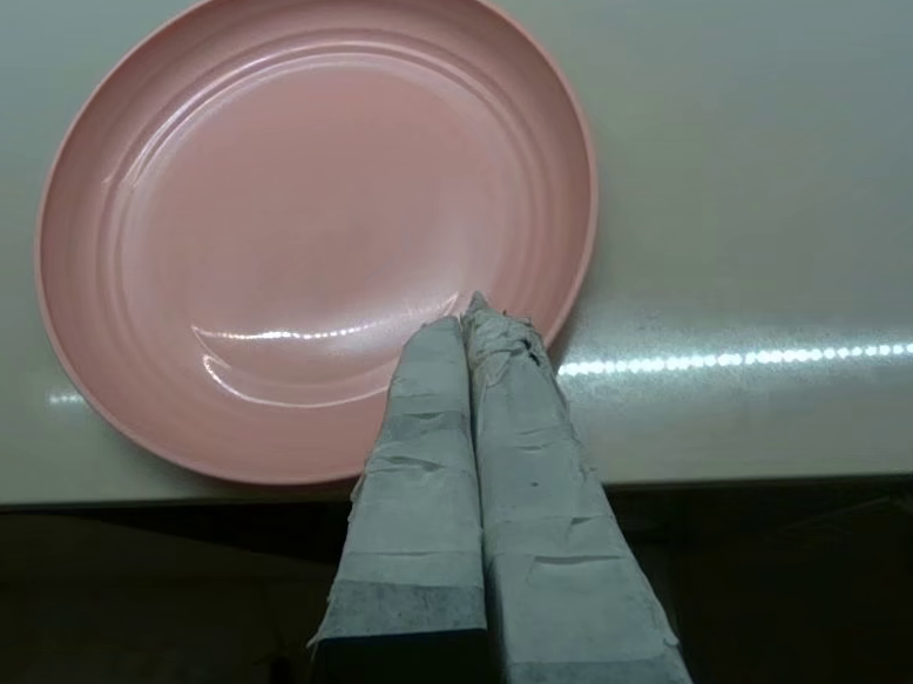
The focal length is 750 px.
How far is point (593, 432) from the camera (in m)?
0.243
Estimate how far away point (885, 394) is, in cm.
23.4
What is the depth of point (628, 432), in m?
0.242
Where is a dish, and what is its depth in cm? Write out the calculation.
Location: (308, 209)
Opposite edges: (69, 375), (550, 58)
Size in the image = √((550 - 69)² + (375 - 58)²) = 576 px
Real size ≈ 19.5 cm
Depth = focal length × real size / size in the image = 750 × 19.5 / 576 = 25.4 cm
